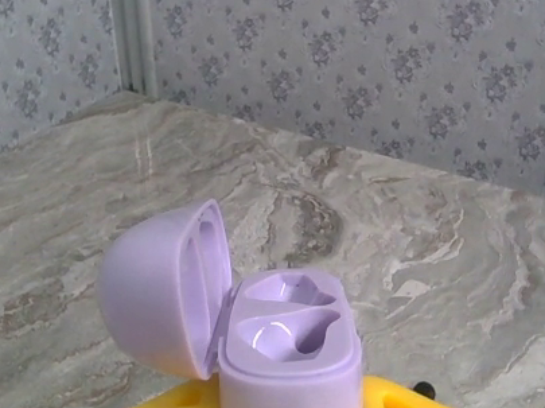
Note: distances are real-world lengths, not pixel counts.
distance from pixel (2, 243) to pixel (327, 124) is roughly 17.9 inches
The z-distance from the camera to pixel (532, 263) is 20.0 inches.
Pixel (2, 243) is farther from the camera than pixel (397, 370) by 4.2 inches.
Measured from the camera, pixel (327, 124) is 30.2 inches away.
Between pixel (447, 330) and pixel (314, 63), the greater distance from the camera belongs to pixel (314, 63).
Relative to the camera, pixel (498, 290) sits at a depth of 18.7 inches.
